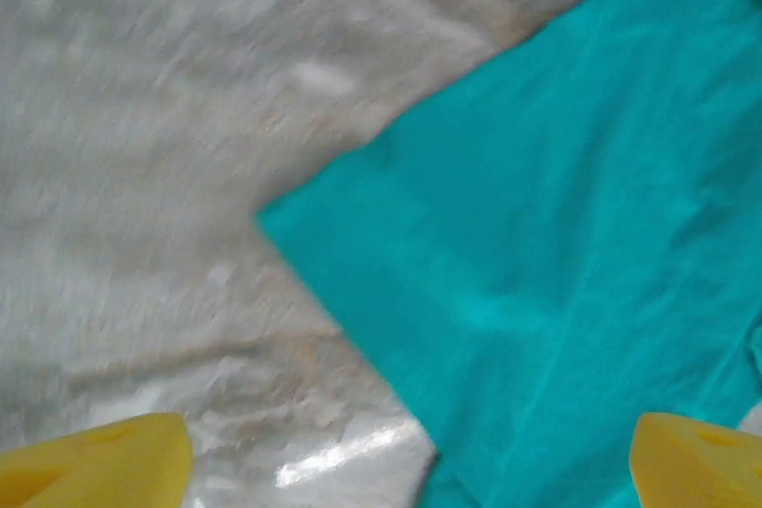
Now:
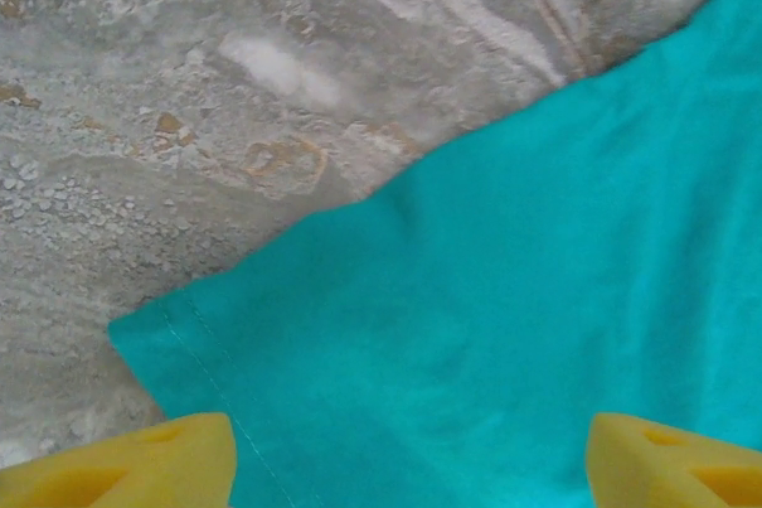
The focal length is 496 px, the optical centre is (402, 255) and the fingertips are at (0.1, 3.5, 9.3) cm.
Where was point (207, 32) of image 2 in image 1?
[278, 63]
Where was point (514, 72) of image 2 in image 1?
[459, 52]
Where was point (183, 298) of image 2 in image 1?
[283, 202]
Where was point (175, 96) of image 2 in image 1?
[268, 100]
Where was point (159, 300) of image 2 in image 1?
[274, 203]
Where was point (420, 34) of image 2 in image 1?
[397, 40]
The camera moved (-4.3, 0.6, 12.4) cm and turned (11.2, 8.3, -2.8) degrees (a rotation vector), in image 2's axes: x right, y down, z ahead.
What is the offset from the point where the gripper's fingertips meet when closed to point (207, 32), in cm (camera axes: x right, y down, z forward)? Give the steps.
Same point in image 1: (278, 63)
Lens distortion: small
With the camera's turn undone = (278, 63) rotated by (-11.2, -8.3, 2.8) degrees = (215, 155)
Parallax in y = 155 - 32 = 123 px
Pixels from centre = 155 - 255 = -100 px
Depth = (focal length * move down - pixels from centre * move ahead) / parallax = (496 * 0.6 - (-100) * 12.4) / 123 = (297.6 - (-1240)) / 123 = 1537.6 / 123 = 12.5 cm
Right of the camera = (x - centre x) * depth / focal length = (207 - 402) * 12.5 / 496 = -4.9 cm
Down from the camera = (y - centre y) * depth / focal length = (32 - 255) * 12.5 / 496 = -5.6 cm
Offset = (right, down, depth) - fingertips = (-4.9, -5.6, 12.5) - (0.1, 3.5, 9.3) = (-5.0, -9.1, 3.2) cm
Between the fingers? no
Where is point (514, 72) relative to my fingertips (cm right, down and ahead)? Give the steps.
Same point in image 1: (459, 52)
Lens distortion: small
With the camera's turn undone = (459, 52) rotated by (-11.2, -8.3, 2.8) degrees = (392, 160)
Parallax in x = 392 - 514 = -122 px
Pixels from centre = 392 - 402 = -10 px
Depth = (focal length * move right - pixels from centre * move ahead) / parallax = (496 * (-4.3) - (-10) * 12.4) / (-122) = (-2132.8 - (-124)) / (-122) = -2008.8 / (-122) = 16.5 cm
Right of the camera = (x - centre x) * depth / focal length = (514 - 402) * 16.5 / 496 = 3.7 cm
Down from the camera = (y - centre y) * depth / focal length = (72 - 255) * 16.5 / 496 = -6.1 cm
Offset = (right, down, depth) - fingertips = (3.7, -6.1, 16.5) - (0.1, 3.5, 9.3) = (3.6, -9.6, 7.2) cm
Between the fingers? no
